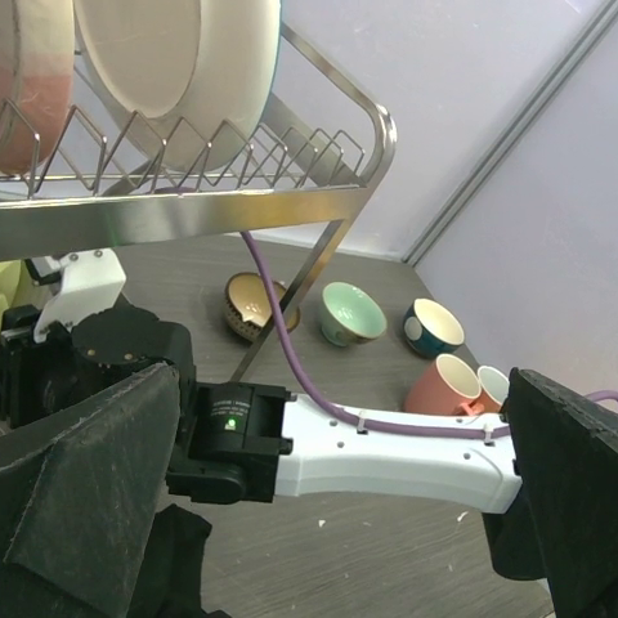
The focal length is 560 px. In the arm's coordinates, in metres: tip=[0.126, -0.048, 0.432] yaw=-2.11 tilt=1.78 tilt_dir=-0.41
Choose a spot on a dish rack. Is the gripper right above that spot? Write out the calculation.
Dish rack: at (88, 202)
Where the gripper would land: below the picture
Error right in the picture ≈ -0.095 m
Error up in the picture ≈ 0.108 m
Picture right, in the arm's axes = (cos(yaw), sin(yaw)) = (cos(-2.11), sin(-2.11)) = (-0.513, -0.858)
Picture up, in the arm's axes = (-sin(yaw), cos(yaw)) = (0.858, -0.513)
Move = error right * picture right + error up * picture up = -0.095 * (-0.513, -0.858) + 0.108 * (0.858, -0.513) = (0.141, 0.026) m
New position = tip + move = (0.126, -0.048) + (0.141, 0.026) = (0.267, -0.022) m
Length of the move = sqrt(0.141^2 + 0.026^2) = 0.143 m
Lined up (within 0.02 m)? 0.143 >= 0.02, so no
